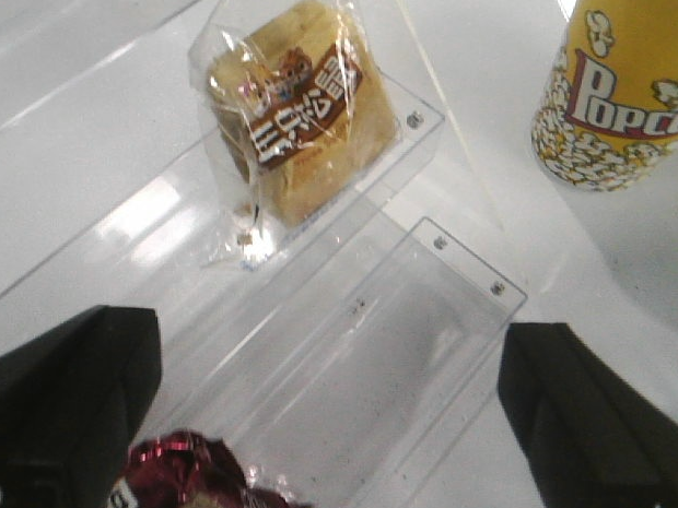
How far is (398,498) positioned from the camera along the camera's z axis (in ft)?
0.998

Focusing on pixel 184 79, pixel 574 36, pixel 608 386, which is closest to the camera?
pixel 608 386

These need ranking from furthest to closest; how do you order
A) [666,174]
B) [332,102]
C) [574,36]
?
[666,174], [574,36], [332,102]

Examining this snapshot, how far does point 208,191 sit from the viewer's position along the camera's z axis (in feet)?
1.280

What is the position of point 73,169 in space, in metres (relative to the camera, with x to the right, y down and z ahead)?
(-0.197, -0.063, 0.399)

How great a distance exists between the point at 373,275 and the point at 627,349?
16.3cm

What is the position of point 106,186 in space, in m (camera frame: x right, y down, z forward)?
(-0.170, -0.050, 0.393)

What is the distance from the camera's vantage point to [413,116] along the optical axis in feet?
1.370

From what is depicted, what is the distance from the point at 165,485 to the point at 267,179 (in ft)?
0.397

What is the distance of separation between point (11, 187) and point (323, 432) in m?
0.285

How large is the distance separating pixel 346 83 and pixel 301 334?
0.177 metres

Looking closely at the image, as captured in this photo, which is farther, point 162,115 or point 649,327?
point 162,115

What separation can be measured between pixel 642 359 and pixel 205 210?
302 millimetres

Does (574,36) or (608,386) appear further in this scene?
(574,36)

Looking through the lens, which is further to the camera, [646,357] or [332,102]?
[646,357]

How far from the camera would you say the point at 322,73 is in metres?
0.213

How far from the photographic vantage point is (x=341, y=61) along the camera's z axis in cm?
21.5

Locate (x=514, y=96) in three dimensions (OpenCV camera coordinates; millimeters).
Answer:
(140, -126, 424)

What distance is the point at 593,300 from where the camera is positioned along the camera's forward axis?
1.154 ft

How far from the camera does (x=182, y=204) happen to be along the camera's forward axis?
1.265 ft

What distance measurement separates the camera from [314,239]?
373 millimetres

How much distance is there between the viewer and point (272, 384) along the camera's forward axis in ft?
1.086

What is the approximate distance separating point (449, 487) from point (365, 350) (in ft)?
0.292
